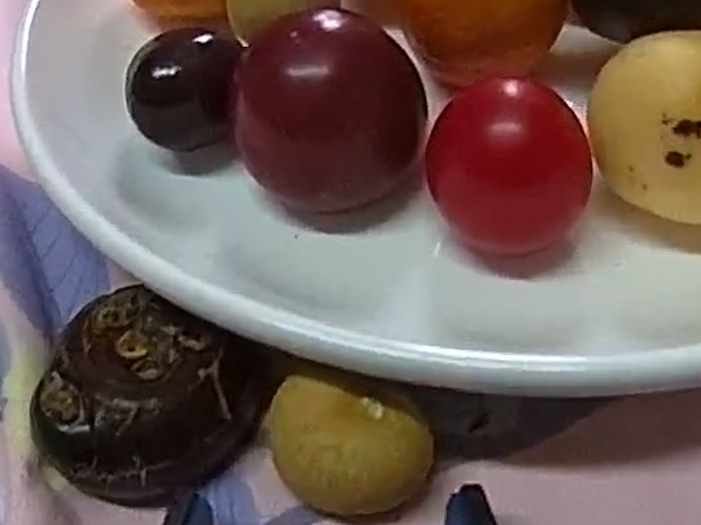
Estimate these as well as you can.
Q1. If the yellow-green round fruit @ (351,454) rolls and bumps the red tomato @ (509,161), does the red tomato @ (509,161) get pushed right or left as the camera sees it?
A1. Right

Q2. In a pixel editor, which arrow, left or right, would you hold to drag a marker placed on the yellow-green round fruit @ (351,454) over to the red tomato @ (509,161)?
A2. Right

